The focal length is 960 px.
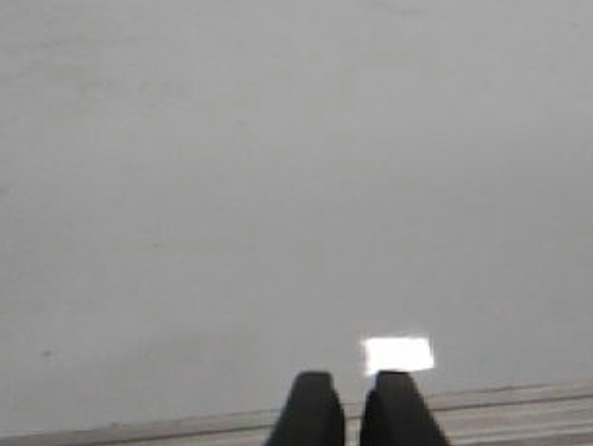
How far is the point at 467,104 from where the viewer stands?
208 millimetres

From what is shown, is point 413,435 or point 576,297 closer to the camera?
point 413,435

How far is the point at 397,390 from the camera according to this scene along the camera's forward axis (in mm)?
108

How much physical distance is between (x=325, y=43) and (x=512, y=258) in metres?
0.062

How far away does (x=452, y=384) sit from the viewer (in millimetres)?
204

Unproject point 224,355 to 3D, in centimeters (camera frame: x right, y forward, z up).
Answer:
(-1.5, 20.3, -2.7)

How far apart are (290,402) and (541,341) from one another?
0.115 meters

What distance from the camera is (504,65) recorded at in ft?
0.685

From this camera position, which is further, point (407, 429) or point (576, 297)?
point (576, 297)

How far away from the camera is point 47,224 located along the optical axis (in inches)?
7.95

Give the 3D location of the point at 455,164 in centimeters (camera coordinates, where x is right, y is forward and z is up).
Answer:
(3.5, 20.7, 1.3)

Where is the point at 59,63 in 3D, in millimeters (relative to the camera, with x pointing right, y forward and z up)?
(-50, 204, 34)

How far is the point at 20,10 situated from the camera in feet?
0.670

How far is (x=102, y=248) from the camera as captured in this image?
20.2 cm

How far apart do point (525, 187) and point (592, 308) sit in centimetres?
3.0

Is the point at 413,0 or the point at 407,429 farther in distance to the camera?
the point at 413,0

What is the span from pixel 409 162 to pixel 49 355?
8.4cm

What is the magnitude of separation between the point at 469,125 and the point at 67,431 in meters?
0.105

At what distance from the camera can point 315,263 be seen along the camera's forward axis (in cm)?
20.4

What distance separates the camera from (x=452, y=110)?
208 mm
